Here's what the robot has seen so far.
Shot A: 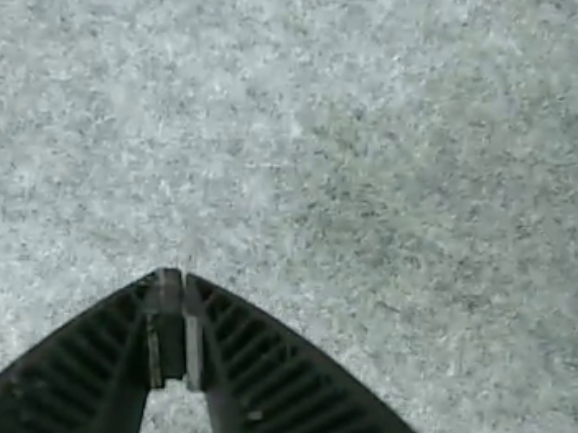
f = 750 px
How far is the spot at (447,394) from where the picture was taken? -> ~19.1 cm
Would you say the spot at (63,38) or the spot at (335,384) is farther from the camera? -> the spot at (63,38)
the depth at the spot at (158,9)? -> ~16.3 cm
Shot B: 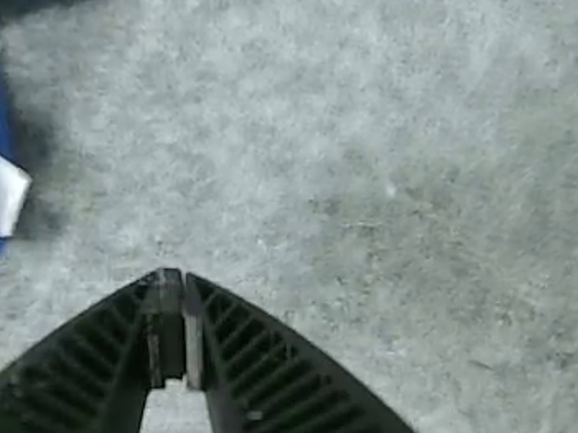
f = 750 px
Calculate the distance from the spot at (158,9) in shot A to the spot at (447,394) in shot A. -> ~11.5 cm
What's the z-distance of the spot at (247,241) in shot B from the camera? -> ~17.9 cm
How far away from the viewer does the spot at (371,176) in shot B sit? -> ~18.0 cm
